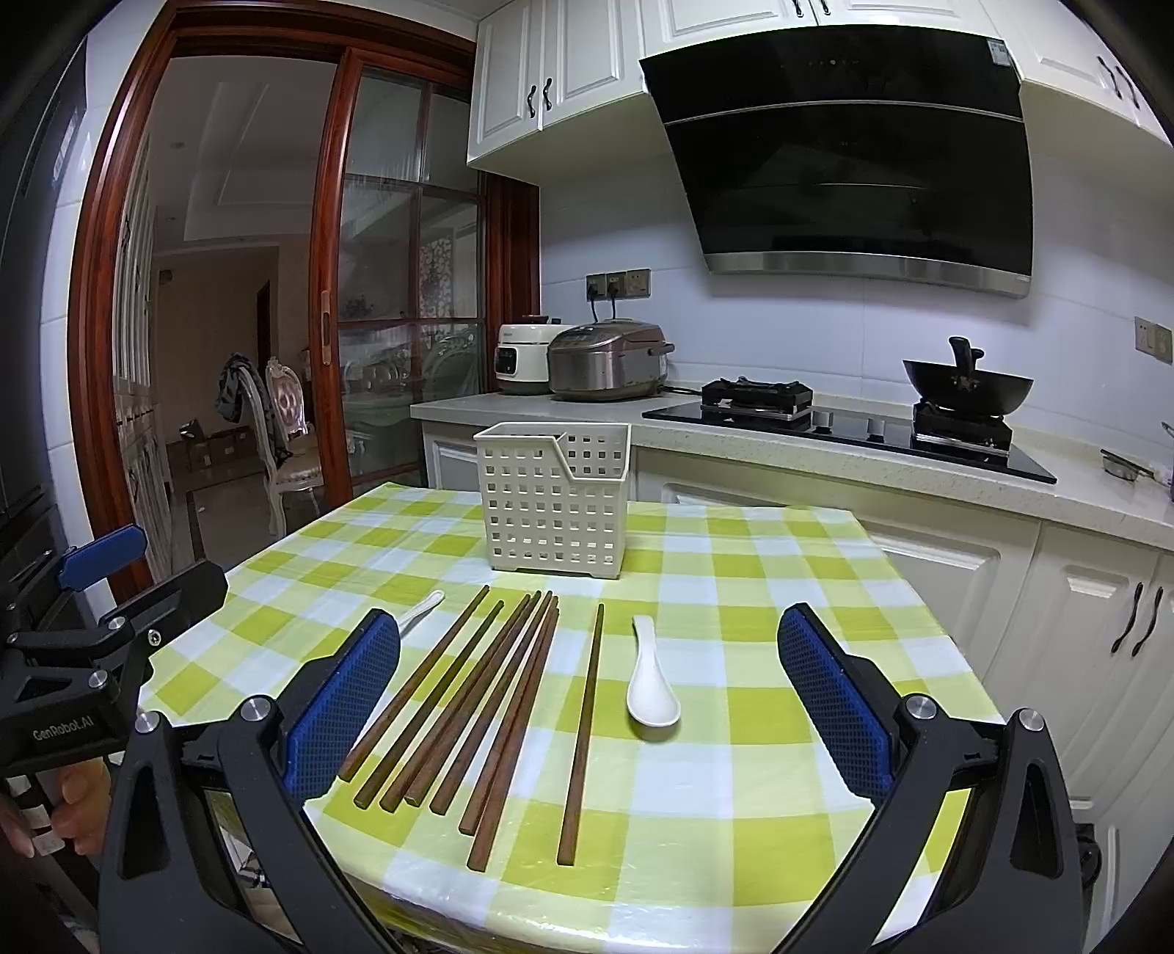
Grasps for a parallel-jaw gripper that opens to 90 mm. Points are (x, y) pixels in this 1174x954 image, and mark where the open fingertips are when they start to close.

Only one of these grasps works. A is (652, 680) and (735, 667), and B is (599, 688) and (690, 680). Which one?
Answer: B

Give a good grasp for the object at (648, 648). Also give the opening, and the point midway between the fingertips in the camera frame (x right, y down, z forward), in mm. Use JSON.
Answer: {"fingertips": [[616, 678], [675, 674]], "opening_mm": 44, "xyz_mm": [41, 140, 312]}

